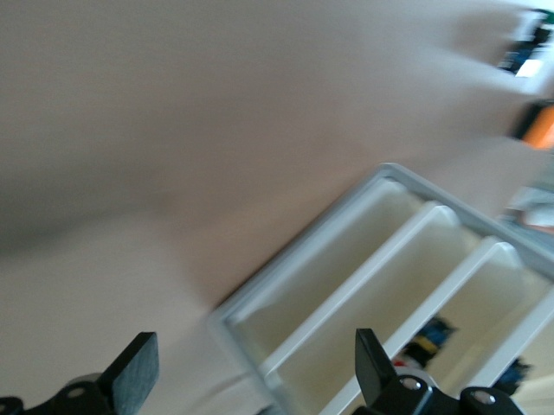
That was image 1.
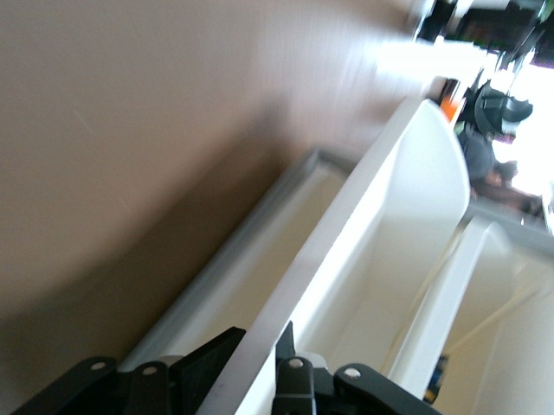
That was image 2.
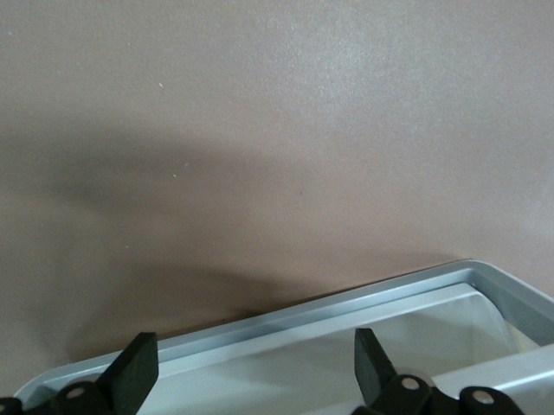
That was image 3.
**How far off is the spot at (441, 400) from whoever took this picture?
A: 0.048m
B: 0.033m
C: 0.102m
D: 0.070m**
C

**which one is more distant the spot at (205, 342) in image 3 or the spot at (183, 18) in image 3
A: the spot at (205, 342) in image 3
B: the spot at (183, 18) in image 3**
A

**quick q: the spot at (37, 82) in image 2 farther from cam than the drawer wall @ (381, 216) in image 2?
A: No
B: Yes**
A

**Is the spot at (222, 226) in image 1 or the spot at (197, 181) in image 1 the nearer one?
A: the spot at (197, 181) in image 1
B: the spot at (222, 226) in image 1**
A

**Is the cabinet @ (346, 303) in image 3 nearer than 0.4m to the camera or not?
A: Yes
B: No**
A

